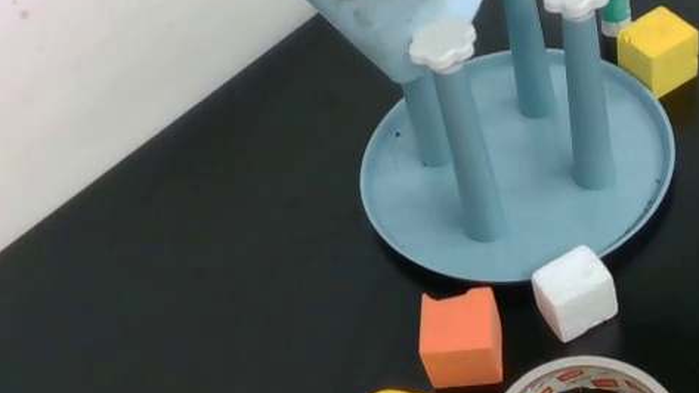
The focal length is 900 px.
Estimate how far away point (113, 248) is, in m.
0.561
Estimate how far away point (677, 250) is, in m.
0.495
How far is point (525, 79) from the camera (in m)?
0.566
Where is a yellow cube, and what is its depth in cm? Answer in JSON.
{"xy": [659, 42], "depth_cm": 56.6}
